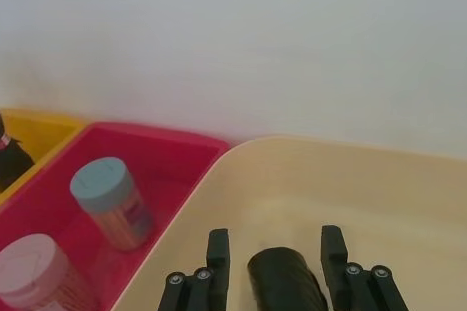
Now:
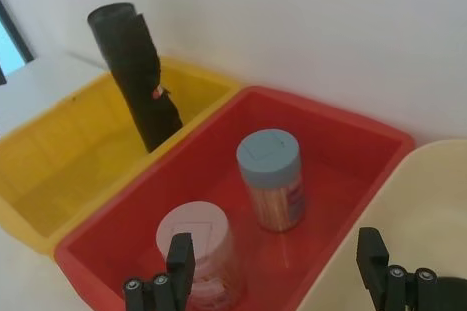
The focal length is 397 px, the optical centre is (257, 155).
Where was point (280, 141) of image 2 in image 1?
[109, 167]
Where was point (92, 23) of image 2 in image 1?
out of view
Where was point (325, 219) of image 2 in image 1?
hidden
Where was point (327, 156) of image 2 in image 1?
[172, 174]
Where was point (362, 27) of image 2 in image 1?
[164, 57]
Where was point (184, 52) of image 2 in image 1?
[33, 101]
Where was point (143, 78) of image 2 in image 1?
out of view
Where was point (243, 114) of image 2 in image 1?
[90, 149]
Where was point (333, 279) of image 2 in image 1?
[153, 277]
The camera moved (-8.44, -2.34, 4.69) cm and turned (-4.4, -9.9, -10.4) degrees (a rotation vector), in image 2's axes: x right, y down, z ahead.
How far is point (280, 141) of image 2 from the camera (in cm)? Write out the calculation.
Match in image 1: (109, 167)
Lens distortion: small
With the camera's turn undone = (109, 167) rotated by (4.4, 9.9, 10.4) degrees = (185, 117)
Disparity in x = 185 - 280 = -95 px
Pixels from centre = 185 - 257 = -72 px
Depth = (focal length * move right - pixels from centre * move ahead) / disparity = (397 * (-8.44) - (-72) * 4.69) / (-95) = (-3350.68 - (-337.68)) / (-95) = -3013 / (-95) = 31.7 cm
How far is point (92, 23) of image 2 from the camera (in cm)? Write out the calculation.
Match in image 1: out of view, so can't triangulate
Depth ~ 35.1 cm
